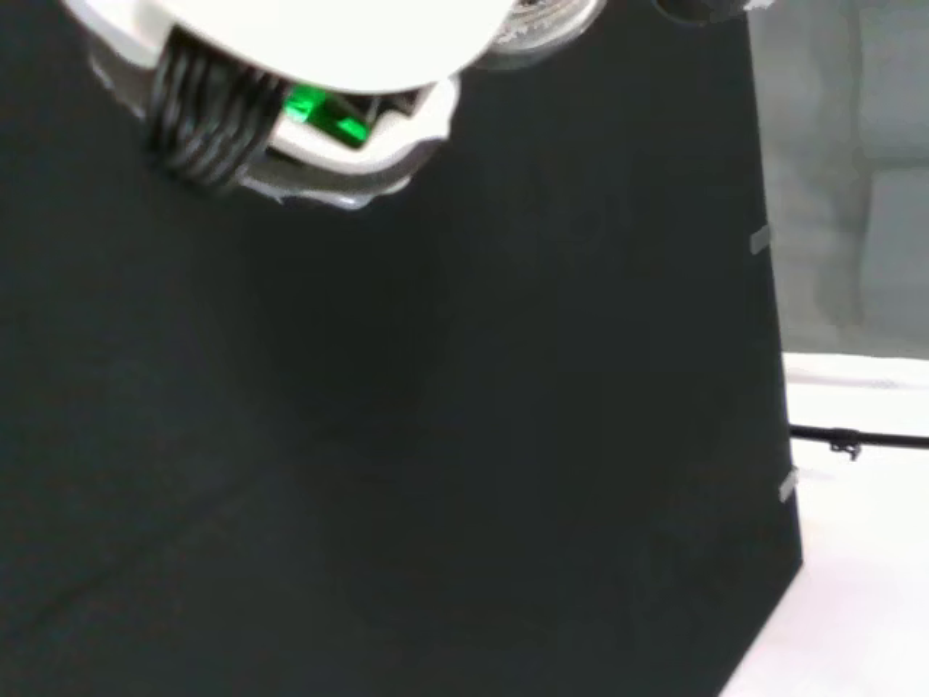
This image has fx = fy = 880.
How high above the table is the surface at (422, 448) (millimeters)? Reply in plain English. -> Its height is 0 mm.
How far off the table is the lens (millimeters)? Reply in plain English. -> It's 356 mm up.
